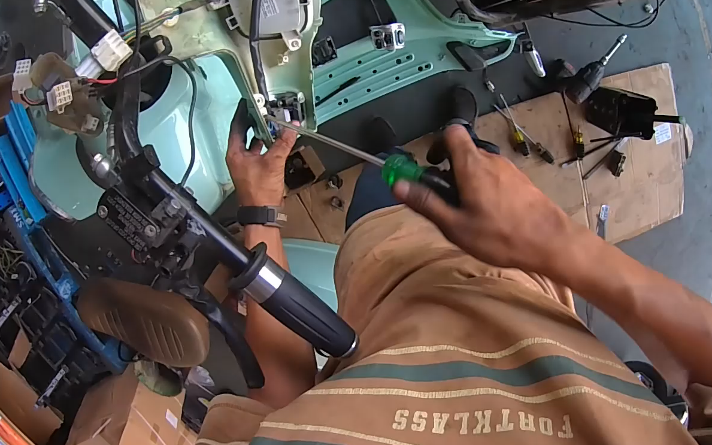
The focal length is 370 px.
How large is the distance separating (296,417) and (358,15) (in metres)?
0.775

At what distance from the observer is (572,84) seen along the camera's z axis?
0.971m

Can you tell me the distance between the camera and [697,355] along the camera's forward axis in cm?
16.9

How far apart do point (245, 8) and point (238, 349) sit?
372mm

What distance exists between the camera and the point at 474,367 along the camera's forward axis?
0.236 m

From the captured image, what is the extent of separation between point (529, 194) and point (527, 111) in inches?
44.43

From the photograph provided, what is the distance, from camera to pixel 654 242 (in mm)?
1478

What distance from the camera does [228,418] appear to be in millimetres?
321

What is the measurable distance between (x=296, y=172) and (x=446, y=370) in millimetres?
1154

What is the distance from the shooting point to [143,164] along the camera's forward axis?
0.228 m

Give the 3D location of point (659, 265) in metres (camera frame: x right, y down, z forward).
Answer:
(1.703, 0.200, 1.553)

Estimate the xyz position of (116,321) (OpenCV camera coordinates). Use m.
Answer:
(-0.906, 0.345, 1.140)

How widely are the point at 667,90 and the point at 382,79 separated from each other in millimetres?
1314

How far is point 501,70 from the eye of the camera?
1132 mm

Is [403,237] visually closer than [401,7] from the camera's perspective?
Yes

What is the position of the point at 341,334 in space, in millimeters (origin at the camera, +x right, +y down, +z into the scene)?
(-12, 93, 297)

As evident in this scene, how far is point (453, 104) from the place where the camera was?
46.31 inches

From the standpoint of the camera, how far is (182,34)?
33.7cm

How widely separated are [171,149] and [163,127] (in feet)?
0.089
